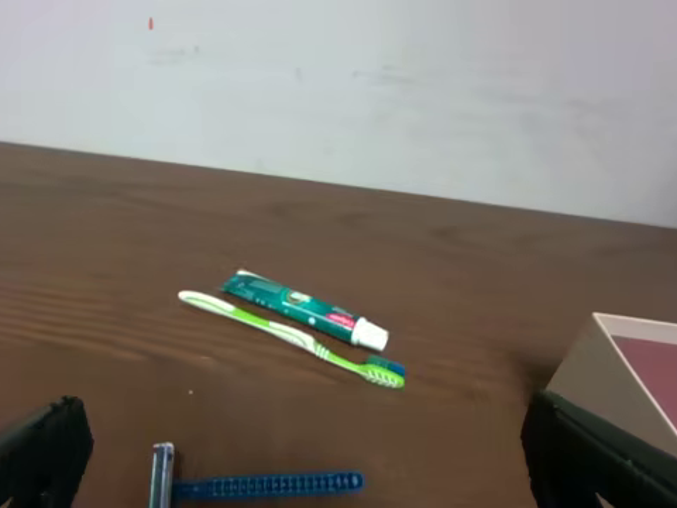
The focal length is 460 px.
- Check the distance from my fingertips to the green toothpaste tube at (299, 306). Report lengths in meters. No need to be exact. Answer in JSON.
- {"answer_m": 0.27}
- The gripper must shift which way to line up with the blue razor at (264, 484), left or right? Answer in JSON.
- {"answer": "left"}
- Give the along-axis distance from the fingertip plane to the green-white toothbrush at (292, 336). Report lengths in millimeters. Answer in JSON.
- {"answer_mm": 211}
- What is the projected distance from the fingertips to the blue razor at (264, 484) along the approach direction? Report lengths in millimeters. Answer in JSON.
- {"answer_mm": 97}
